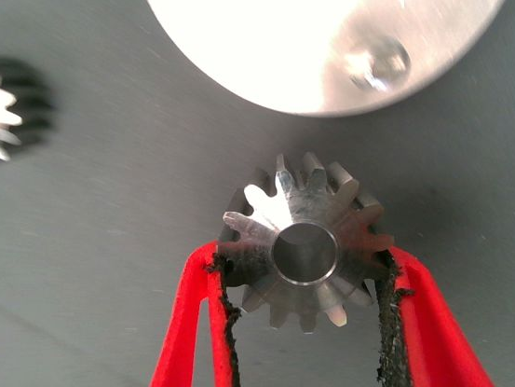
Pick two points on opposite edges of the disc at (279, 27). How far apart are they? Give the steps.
Real size ≈ 11.9 cm
Edges: (163, 27), (486, 27)
Size in the image = 486 − 163 = 323 px
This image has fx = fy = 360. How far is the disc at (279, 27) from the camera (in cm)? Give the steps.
Distance = focal length × real size / size in the image = 360 × 11.9 / 323 = 13.3 cm
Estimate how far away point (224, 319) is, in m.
0.073
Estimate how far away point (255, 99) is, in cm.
14.0
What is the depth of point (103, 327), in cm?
17.5
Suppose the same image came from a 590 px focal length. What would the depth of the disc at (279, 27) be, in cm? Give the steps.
Distance = focal length × real size / size in the image = 590 × 11.9 / 323 = 21.7 cm
